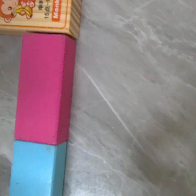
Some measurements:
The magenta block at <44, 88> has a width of 1.2 inches.
